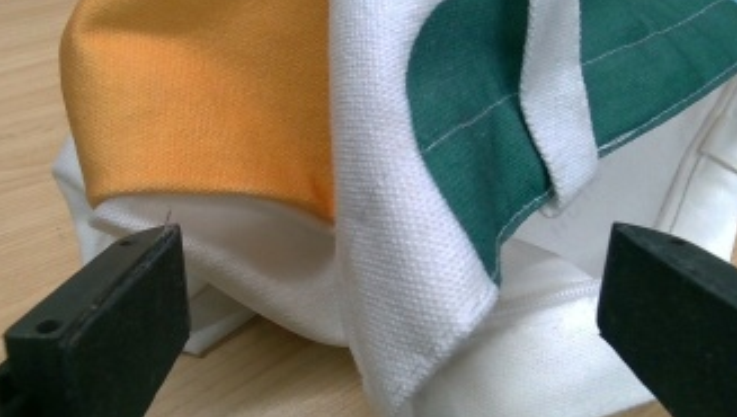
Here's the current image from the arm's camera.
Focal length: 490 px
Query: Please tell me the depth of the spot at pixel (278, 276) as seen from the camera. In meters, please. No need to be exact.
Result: 0.15
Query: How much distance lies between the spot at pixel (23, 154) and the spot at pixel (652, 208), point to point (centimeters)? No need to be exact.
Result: 34
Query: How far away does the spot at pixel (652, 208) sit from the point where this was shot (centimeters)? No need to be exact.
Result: 26
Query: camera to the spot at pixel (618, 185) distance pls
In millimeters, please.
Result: 257
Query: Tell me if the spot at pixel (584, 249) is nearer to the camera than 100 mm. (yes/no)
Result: No
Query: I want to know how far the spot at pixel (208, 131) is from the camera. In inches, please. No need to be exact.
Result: 5
